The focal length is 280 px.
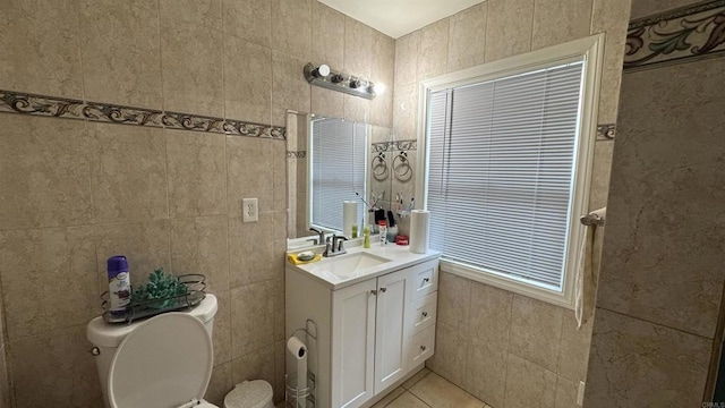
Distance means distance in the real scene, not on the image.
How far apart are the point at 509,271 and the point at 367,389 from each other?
1.14 m

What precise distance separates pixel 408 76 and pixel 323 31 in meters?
0.75

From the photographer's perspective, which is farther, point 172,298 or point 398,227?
point 398,227

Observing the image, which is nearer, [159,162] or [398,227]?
[159,162]

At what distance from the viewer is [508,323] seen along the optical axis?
181 centimetres

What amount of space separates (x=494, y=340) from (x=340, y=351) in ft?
3.42

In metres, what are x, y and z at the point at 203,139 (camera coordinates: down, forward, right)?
(-0.33, 1.46, -0.82)

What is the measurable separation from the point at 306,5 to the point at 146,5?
2.86 ft

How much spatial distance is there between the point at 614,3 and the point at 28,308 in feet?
9.38

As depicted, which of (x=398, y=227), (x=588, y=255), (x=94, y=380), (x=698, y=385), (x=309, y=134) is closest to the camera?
(x=698, y=385)

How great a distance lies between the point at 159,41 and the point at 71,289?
114 centimetres

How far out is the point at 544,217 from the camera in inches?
65.5

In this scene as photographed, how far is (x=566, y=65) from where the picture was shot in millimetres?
1543

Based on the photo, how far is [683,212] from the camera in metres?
0.41

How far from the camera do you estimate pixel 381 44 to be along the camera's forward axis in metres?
2.24

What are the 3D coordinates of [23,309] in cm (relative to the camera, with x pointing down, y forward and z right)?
(41, 110, -132)

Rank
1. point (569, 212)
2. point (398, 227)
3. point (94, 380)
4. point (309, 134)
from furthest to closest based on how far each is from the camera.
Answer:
point (398, 227)
point (309, 134)
point (569, 212)
point (94, 380)

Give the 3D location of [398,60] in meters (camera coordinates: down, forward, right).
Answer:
(-1.18, 2.34, 0.29)

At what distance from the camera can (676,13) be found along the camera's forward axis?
42 cm

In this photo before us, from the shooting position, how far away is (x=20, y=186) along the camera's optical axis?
1.07m

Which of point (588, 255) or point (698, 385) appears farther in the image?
point (588, 255)

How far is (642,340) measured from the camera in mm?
449

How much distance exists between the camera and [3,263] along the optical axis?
107 centimetres
